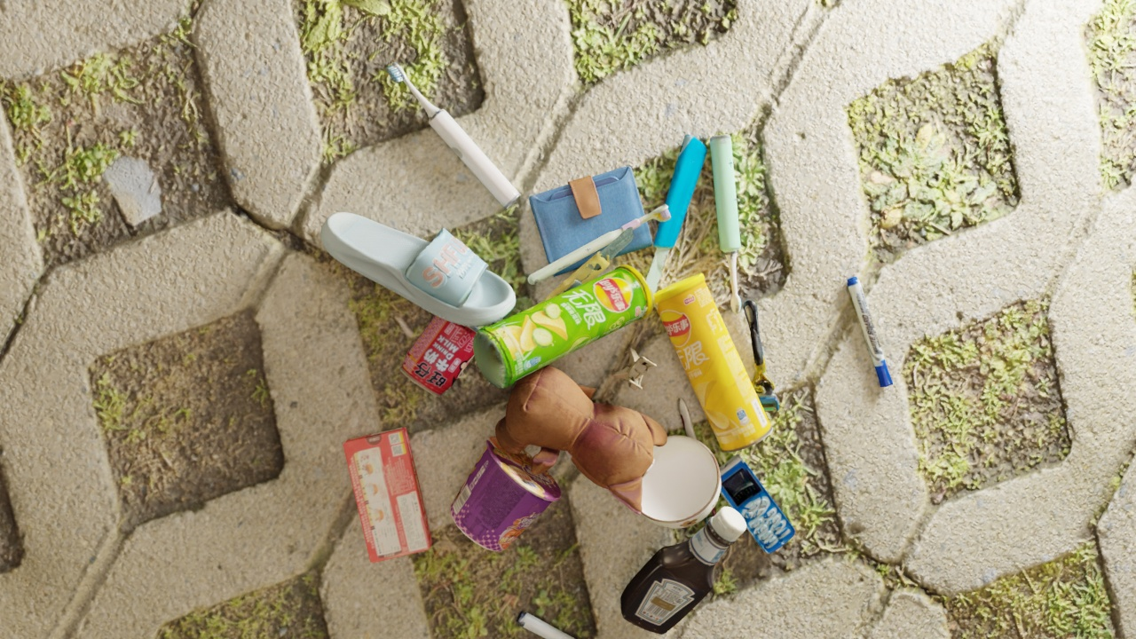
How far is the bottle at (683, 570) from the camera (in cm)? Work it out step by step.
Opposite edges: (628, 621), (740, 513)
Real size across the view ≈ 18.6 cm
Size in pixels = √((740 - 628)² + (621 - 513)²) = 156 px
Focal length ≈ 810 px
Distance from the camera = focal length · real size / size in pixels = 810 · 18.6 / 156 = 96.6 cm
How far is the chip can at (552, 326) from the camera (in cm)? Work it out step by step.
Opposite edges: (476, 366), (645, 281)
Real size across the view ≈ 21.8 cm
Size in pixels = √((645 - 476)² + (366 - 281)²) = 189 px
Distance from the camera = focal length · real size / size in pixels = 810 · 21.8 / 189 = 93.4 cm
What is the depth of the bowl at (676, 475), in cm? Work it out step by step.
Opposite edges: (680, 435), (680, 527)
Real size across the view ≈ 11.3 cm
Size in pixels = 527 - 435 = 92 px
Distance from the camera = focal length · real size / size in pixels = 810 · 11.3 / 92 = 99.5 cm
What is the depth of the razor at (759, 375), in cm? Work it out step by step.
Opposite edges: (745, 300), (771, 412)
Real size across the view ≈ 14.4 cm
Size in pixels = √((771 - 745)² + (412 - 300)²) = 115 px
Distance from the camera = focal length · real size / size in pixels = 810 · 14.4 / 115 = 101.4 cm
